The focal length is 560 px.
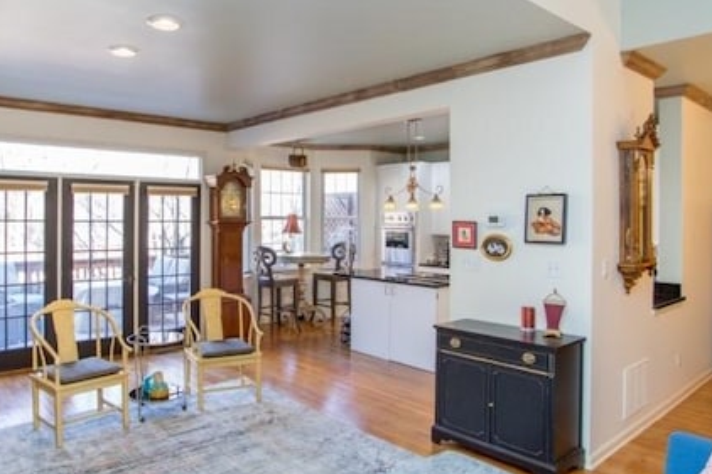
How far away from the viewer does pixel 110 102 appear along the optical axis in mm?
5251

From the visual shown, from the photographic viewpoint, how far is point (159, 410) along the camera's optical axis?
14.1 ft

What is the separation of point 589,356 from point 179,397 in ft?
10.2

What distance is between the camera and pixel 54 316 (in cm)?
402

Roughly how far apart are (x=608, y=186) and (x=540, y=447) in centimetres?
169

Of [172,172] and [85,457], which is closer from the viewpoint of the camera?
[85,457]

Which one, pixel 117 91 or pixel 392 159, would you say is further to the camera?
pixel 392 159

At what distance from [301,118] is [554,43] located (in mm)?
2665

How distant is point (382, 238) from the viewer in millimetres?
8508

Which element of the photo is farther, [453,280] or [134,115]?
[134,115]

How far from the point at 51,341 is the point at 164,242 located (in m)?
1.59

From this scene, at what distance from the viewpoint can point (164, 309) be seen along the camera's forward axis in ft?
20.8

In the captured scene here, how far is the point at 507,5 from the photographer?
307 centimetres

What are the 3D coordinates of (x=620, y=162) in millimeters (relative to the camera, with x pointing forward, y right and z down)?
(3939, 1736, -500)

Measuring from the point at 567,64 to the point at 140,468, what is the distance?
12.0 feet

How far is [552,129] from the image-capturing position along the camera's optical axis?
12.4ft

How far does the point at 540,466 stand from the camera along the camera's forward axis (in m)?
3.45

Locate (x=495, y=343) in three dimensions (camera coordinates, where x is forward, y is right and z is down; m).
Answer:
(3.65, 0.86, 0.66)

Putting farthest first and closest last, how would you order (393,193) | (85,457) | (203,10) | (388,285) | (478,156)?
(393,193)
(388,285)
(478,156)
(85,457)
(203,10)

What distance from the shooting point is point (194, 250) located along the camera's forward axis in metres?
6.55

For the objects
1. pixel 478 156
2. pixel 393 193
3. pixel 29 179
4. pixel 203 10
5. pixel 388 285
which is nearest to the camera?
pixel 203 10

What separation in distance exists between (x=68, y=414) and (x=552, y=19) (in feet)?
14.4

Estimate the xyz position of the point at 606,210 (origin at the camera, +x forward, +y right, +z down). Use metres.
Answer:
(3.80, 1.59, -0.18)
